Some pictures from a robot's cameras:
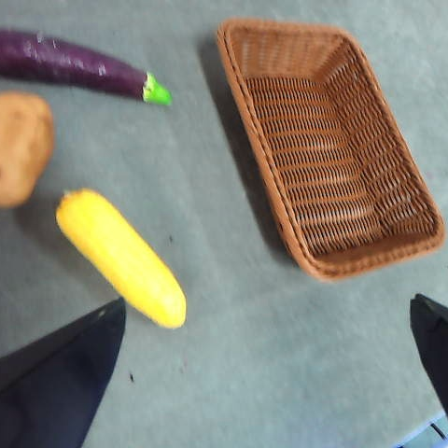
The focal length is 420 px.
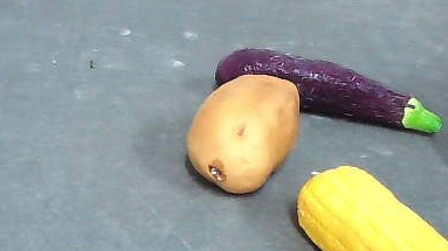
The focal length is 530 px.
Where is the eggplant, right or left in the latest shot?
right

